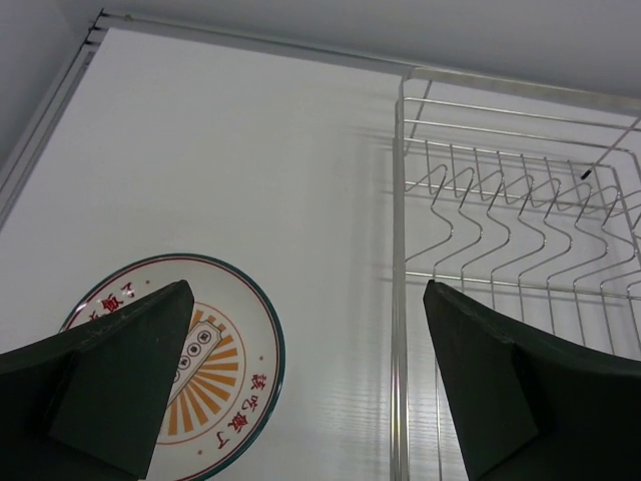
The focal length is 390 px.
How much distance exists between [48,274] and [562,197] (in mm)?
583

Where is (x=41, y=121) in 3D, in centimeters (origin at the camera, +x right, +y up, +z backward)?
(-33.9, 14.3, -46.6)

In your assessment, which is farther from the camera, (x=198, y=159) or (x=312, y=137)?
(x=312, y=137)

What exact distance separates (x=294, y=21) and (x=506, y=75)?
0.33 m

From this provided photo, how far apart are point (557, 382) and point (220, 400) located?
0.33 m

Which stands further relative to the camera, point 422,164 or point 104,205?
point 422,164

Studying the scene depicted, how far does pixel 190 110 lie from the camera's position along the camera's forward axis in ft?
1.59

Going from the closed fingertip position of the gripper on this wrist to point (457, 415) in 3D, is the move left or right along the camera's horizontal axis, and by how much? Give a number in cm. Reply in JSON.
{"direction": "right", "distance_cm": 4.6}

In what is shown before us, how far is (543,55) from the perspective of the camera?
1.849 ft

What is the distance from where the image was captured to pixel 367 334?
0.39m

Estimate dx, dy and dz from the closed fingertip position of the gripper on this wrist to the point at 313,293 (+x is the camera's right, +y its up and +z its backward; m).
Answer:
(-0.004, -0.035, -0.250)

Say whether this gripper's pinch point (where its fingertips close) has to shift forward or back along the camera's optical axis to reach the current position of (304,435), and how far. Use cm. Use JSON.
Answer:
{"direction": "forward", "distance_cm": 19.3}

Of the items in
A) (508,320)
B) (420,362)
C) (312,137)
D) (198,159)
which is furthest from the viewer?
(312,137)

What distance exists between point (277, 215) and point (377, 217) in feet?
0.36

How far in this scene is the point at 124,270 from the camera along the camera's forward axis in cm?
37.6

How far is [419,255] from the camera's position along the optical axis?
42.9 centimetres

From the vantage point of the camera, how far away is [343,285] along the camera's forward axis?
40.6cm

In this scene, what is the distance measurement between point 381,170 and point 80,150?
349mm

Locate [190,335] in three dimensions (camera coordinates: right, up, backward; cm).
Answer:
(-12.5, -8.9, -36.8)

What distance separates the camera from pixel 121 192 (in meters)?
0.43

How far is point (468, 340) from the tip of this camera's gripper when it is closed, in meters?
0.06

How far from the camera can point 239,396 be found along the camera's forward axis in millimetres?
349

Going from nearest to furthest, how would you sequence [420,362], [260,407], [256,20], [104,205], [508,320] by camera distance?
[508,320], [260,407], [420,362], [104,205], [256,20]

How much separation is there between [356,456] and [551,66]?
23.39 inches

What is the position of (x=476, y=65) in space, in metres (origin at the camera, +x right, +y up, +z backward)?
(0.230, 0.265, -0.590)

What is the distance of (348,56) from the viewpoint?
0.56 m

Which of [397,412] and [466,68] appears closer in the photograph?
[397,412]
